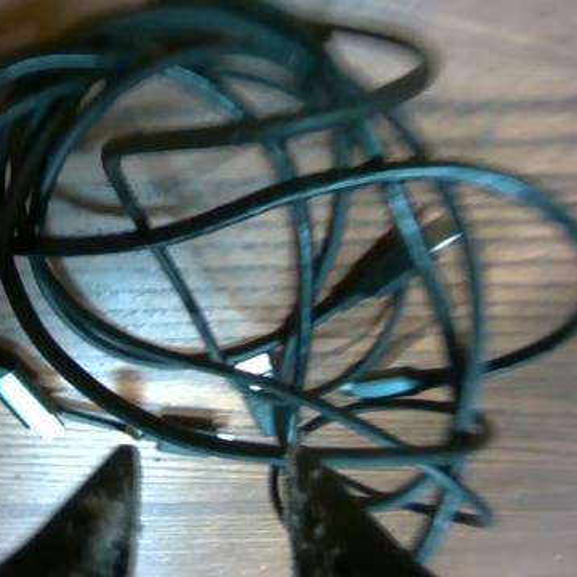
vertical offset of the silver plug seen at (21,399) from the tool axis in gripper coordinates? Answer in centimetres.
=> Down 3.3 cm.
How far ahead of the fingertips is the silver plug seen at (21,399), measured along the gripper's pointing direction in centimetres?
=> 6.4 cm.
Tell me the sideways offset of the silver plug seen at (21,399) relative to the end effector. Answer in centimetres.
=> Left 6.4 cm.
